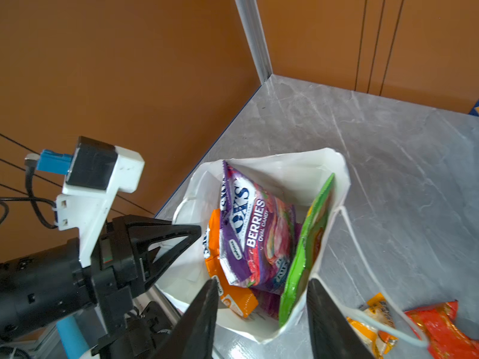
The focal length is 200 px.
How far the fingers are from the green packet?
Around 152 millimetres
